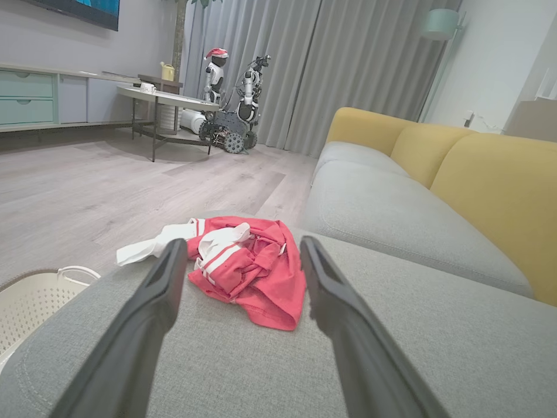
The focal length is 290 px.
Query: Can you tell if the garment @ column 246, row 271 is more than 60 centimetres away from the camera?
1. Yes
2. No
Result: 2
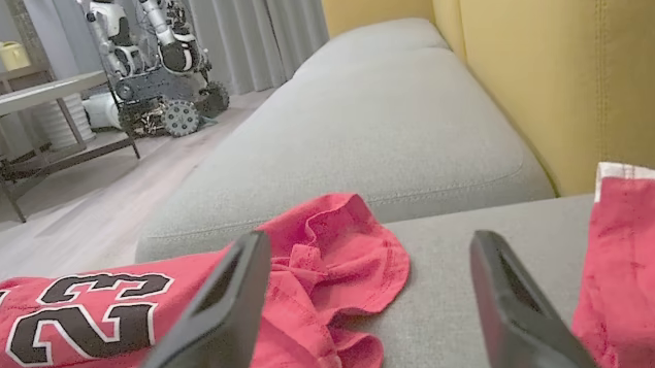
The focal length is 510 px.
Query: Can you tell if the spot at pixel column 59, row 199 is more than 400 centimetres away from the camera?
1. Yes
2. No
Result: 2
